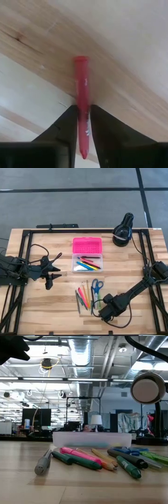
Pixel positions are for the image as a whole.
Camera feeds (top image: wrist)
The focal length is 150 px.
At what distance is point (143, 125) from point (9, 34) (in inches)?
4.55

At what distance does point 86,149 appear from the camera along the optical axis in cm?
12.0

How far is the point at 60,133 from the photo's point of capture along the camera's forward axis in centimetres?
6.4

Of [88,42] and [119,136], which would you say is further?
[88,42]

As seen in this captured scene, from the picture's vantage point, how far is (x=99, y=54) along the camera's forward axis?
9.4cm

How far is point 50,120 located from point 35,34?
0.207 ft

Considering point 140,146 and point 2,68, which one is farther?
point 2,68

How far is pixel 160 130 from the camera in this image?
5.02 inches

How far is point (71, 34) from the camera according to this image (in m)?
0.09

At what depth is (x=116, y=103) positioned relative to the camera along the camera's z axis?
4.40 inches

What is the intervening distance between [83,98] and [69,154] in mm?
51

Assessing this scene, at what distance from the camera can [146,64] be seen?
0.10 metres

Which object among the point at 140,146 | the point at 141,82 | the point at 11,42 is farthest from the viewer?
the point at 141,82

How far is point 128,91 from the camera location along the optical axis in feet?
0.35

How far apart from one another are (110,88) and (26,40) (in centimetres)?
6.2

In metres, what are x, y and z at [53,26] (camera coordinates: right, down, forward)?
(-0.017, -0.033, 0.084)

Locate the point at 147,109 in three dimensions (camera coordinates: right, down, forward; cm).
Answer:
(4.6, 1.9, 11.6)
